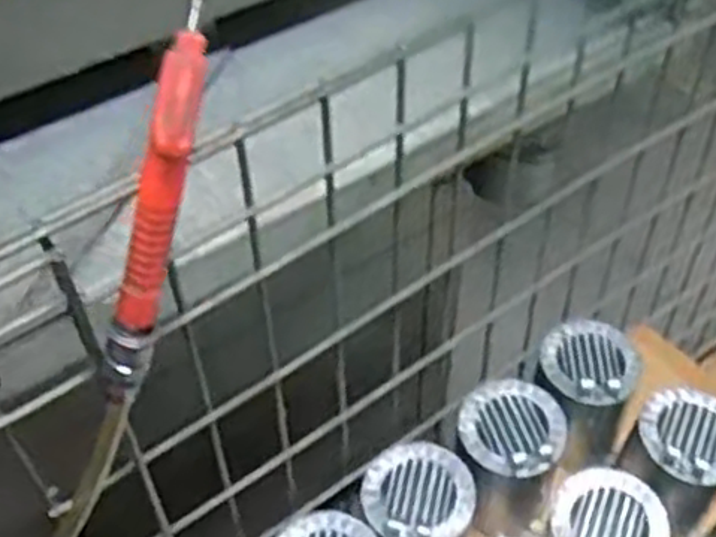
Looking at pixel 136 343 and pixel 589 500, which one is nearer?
pixel 136 343

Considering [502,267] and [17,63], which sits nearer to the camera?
[17,63]

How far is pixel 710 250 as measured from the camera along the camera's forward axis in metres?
0.966

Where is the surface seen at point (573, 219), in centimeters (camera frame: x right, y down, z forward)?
(17.1, -3.9, 71.6)

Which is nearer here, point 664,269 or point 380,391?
point 380,391

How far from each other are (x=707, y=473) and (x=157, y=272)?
0.492 meters

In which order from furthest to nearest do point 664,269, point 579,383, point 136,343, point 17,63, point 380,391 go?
point 664,269, point 579,383, point 380,391, point 17,63, point 136,343

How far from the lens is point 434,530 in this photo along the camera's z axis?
68.4cm

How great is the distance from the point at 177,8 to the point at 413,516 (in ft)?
1.349

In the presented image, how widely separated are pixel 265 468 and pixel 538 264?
0.879ft

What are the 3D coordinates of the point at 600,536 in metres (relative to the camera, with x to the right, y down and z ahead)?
(0.182, 0.201, 0.682)

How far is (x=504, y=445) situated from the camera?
2.384ft

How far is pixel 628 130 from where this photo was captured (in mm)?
678

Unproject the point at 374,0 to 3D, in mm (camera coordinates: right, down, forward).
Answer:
(14, -227, 773)

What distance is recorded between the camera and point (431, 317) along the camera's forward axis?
0.675m

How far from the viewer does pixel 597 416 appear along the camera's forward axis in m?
0.816

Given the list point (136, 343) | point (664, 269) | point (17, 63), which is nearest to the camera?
point (136, 343)

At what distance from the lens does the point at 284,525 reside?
710 millimetres

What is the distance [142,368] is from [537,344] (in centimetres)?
45.3

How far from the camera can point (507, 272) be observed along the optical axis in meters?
0.706

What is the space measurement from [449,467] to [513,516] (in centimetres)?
10.0

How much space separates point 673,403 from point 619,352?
0.064m

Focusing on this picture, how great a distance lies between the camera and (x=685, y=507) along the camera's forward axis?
78.5 centimetres
